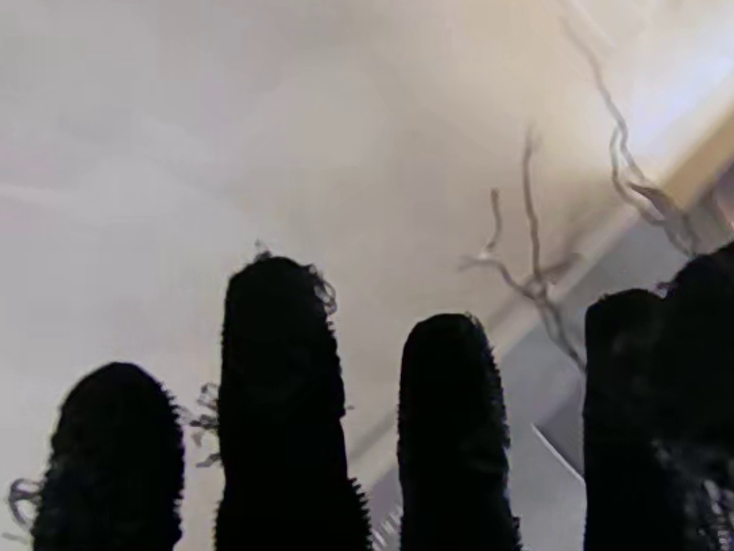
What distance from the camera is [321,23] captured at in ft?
1.37

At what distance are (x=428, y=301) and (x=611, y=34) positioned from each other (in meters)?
0.23

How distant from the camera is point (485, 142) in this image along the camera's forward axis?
429 millimetres

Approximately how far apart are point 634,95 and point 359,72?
0.19 m

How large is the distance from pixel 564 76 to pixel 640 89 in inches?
2.31

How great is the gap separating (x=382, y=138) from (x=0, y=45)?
7.26 inches

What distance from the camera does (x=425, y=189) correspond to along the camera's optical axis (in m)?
0.41

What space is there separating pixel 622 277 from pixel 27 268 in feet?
1.02

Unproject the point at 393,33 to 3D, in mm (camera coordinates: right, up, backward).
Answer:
(16, 133, -430)

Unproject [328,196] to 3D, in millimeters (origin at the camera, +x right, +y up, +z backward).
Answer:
(-19, 39, -386)

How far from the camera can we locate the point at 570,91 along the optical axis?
1.511 ft

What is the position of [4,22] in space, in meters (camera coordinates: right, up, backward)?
(-0.165, 0.114, -0.363)

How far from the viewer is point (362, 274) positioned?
0.38m

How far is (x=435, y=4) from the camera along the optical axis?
444 mm

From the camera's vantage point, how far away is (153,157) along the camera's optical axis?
1.191 ft

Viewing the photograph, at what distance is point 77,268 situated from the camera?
1.073 feet

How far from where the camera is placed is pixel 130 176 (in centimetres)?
35.5

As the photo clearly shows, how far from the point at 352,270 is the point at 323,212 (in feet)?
0.11
